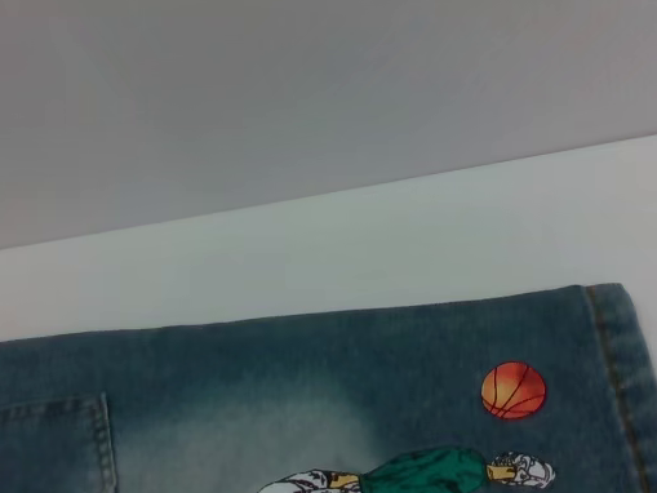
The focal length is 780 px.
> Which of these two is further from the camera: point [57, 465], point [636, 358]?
point [57, 465]
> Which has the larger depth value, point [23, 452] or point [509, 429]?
point [23, 452]
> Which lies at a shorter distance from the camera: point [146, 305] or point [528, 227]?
point [528, 227]
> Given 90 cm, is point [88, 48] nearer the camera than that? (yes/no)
yes
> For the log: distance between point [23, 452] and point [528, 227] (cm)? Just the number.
27.0
